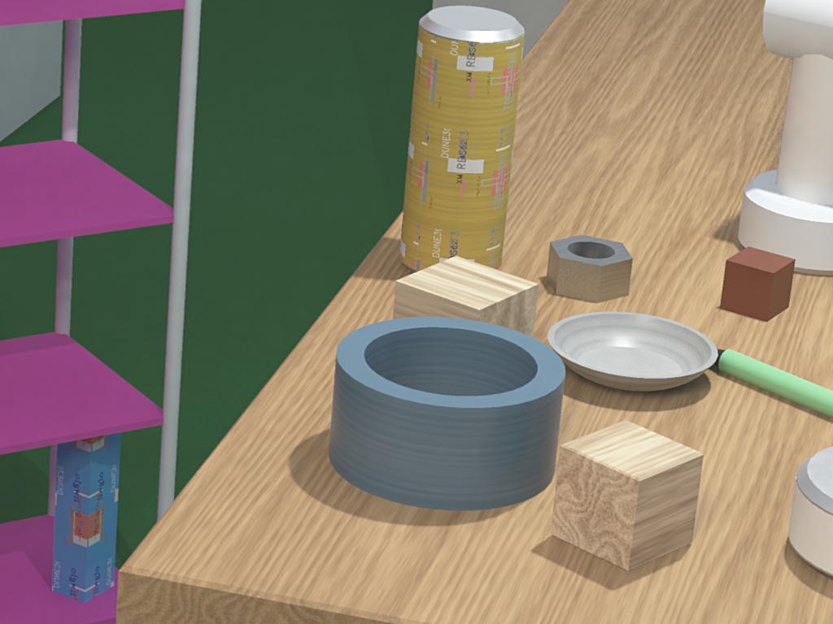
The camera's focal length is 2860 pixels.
measured distance the block located at <626, 495> to the spot at pixel <638, 201>: 0.5 metres
the cube located at <757, 283> distance from lens: 1.4 metres
the block located at <626, 495> range from camera: 1.2 metres
the can located at <461, 136> z distance from camera: 1.4 metres
the nut located at <589, 268> observed depth: 1.4 metres
the spot at pixel <470, 93> z distance from camera: 1.4 metres
